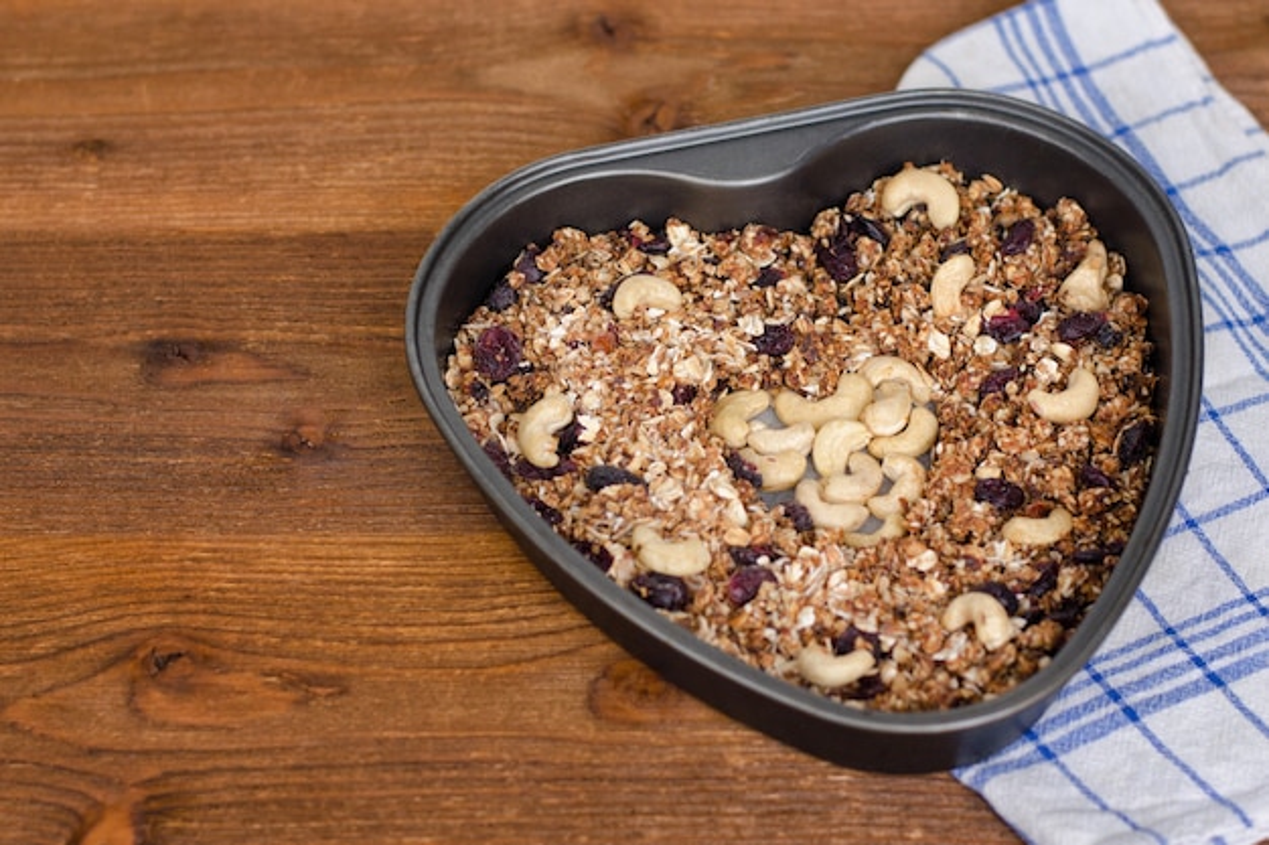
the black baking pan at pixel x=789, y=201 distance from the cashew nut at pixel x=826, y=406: 7.4 centimetres
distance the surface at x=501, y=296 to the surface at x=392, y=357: 5.8 centimetres
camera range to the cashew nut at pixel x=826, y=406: 67.9 centimetres
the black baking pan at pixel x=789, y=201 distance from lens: 71.4 centimetres
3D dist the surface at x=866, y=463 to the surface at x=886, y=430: 1.2 centimetres
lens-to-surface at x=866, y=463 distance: 67.1 centimetres
